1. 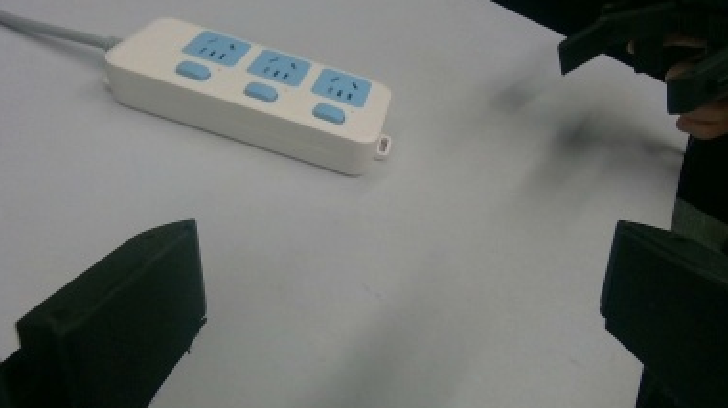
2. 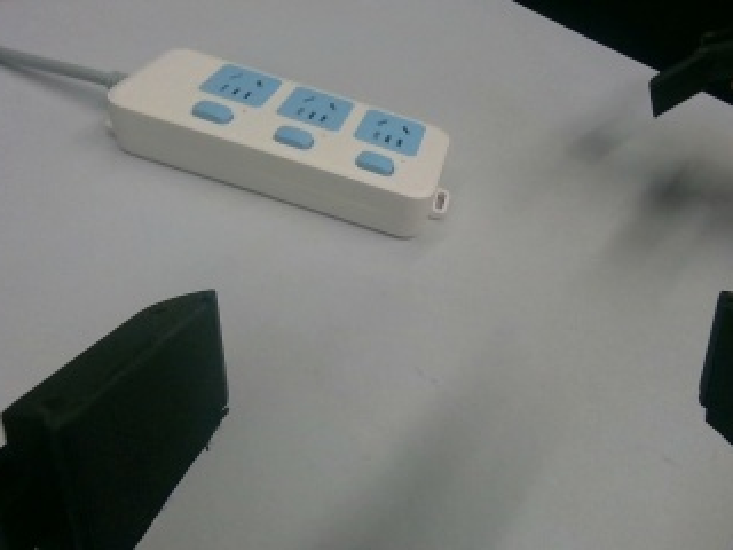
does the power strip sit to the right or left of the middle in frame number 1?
Left.
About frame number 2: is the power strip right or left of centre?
Left.
